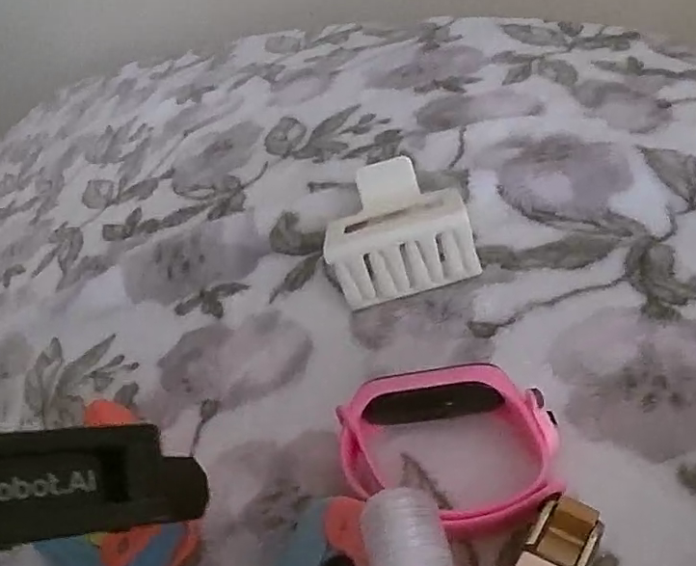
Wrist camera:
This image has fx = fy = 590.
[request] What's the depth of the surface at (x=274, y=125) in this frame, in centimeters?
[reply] 36.8 centimeters
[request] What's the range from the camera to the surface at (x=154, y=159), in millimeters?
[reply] 399 millimeters
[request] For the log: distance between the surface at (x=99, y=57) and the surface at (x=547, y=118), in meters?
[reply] 0.624 meters
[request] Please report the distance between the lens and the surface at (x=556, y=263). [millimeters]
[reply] 210 millimeters
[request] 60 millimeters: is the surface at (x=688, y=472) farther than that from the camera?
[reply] yep
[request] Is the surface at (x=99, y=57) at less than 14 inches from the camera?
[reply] nope
